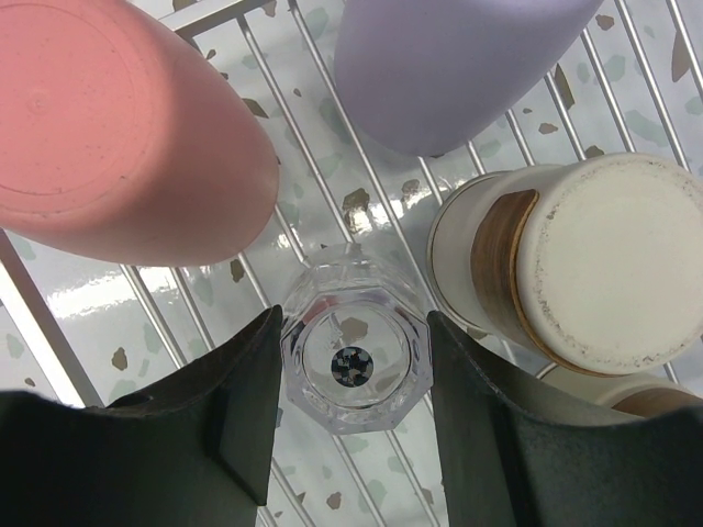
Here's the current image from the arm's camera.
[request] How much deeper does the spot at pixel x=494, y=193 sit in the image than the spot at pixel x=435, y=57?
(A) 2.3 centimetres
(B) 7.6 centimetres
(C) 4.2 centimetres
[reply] C
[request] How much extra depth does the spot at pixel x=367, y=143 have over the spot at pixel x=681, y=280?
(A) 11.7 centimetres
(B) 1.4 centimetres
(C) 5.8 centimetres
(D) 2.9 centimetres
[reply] A
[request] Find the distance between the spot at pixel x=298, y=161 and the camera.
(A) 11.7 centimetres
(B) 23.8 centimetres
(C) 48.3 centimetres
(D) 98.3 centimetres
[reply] B
